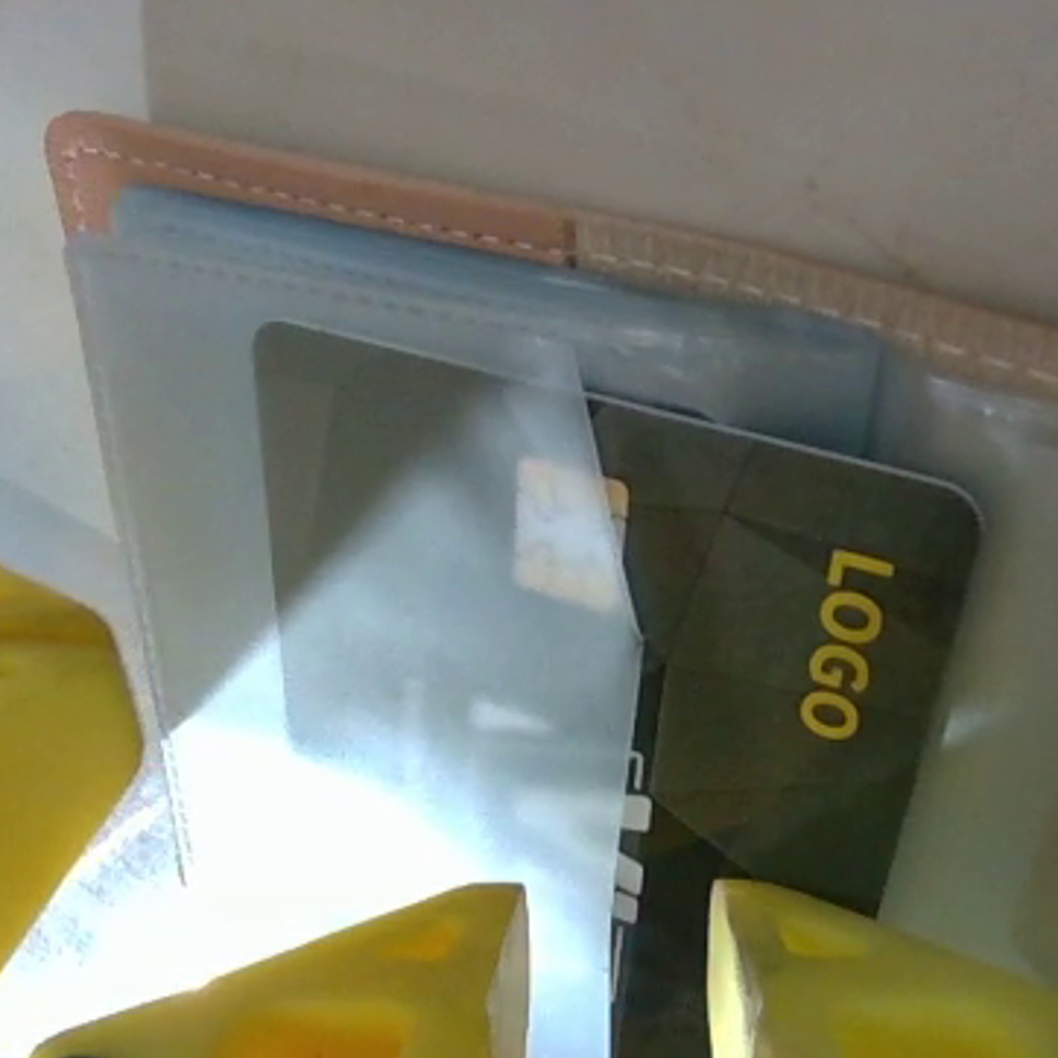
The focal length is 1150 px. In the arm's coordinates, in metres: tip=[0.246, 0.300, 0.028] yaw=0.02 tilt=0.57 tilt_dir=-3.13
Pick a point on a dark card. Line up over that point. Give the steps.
Dark card: pixel (802, 676)
Spot straight below the gripper: (657, 896)
Error right in the picture ≈ 0.010 m
Error up in the picture ≈ 0.026 m
Picture right, in the arm's axes = (cos(yaw), sin(yaw)) = (cos(0.02), sin(0.02)) = (1.000, 0.020)
Picture up, in the arm's axes = (-sin(yaw), cos(yaw)) = (-0.020, 1.000)
Move = error right × picture right + error up × picture up = 0.010 × (1.000, 0.020) + 0.026 × (-0.020, 1.000) = (0.009, 0.026) m
Target = tip + move = (0.246, 0.300) + (0.009, 0.026) = (0.255, 0.326) m
Length of the move = √(0.009² + 0.026²) = 0.028 m
Lined up before moving (within 0.02 m)? 0.028 ≥ 0.02, so no
